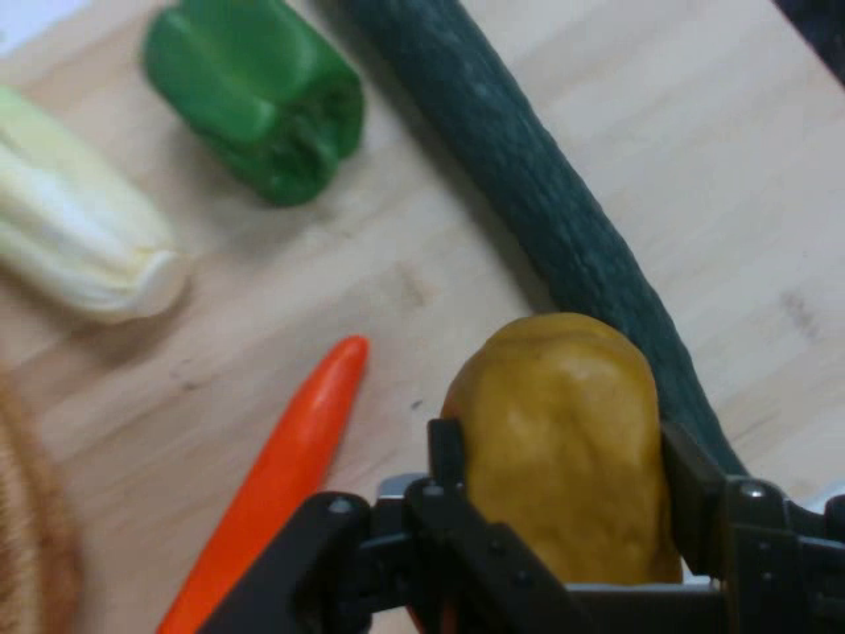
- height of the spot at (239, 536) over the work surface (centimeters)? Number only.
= 2.9
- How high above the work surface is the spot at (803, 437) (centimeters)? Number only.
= 0.0
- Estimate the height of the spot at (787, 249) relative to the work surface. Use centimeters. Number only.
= 0.0
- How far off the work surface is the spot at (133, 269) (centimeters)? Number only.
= 3.9
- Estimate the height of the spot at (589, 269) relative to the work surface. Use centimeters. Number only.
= 3.5
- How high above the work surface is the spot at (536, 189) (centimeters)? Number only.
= 3.5
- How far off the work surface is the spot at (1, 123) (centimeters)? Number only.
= 2.9
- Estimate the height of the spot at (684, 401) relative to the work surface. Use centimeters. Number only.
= 2.6
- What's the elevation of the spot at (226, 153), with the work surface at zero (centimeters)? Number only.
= 5.2
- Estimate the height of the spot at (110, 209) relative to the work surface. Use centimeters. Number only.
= 3.8
